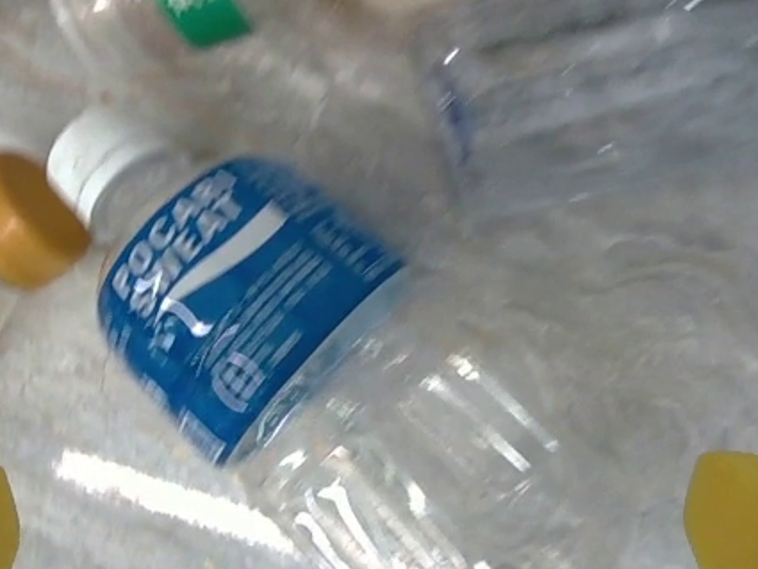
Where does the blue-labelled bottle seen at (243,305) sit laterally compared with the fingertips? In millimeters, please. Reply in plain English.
Best guess: 22 mm to the left.
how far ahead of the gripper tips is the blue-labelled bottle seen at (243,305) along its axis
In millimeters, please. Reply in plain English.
56 mm along the approach axis.
